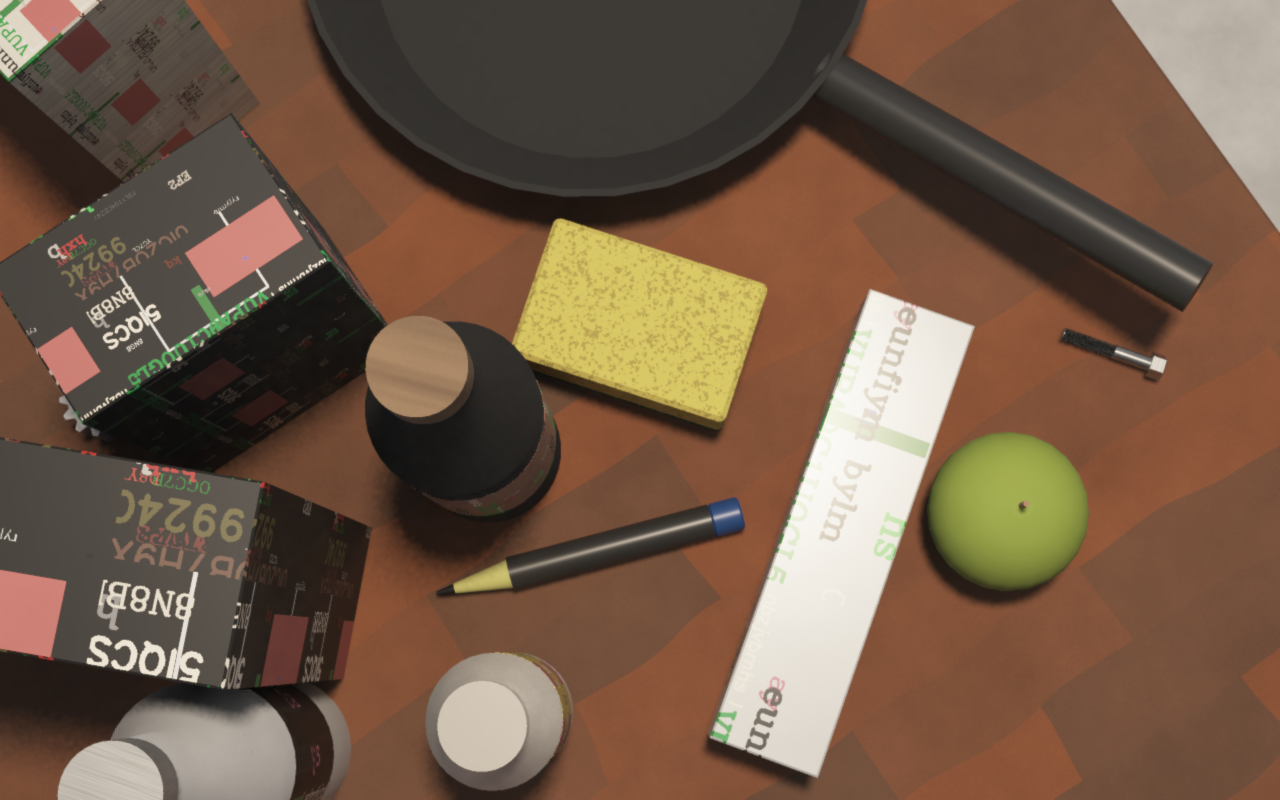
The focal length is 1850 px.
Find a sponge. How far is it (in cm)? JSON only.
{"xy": [639, 324], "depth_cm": 73.8}
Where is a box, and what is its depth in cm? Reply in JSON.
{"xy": [840, 533], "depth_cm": 72.2}
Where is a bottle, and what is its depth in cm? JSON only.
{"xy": [460, 418], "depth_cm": 56.9}
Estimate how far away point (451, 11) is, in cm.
79.0
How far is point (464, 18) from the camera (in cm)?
79.0
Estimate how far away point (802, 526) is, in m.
0.72
